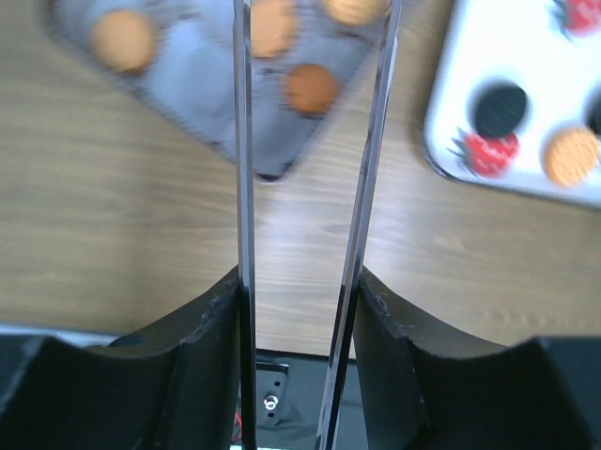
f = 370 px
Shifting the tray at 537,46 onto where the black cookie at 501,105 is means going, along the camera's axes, 30 millimetres to the left, 49 millimetres down and 0 millimetres back.
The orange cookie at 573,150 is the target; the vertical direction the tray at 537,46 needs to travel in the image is down.
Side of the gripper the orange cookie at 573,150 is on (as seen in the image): right
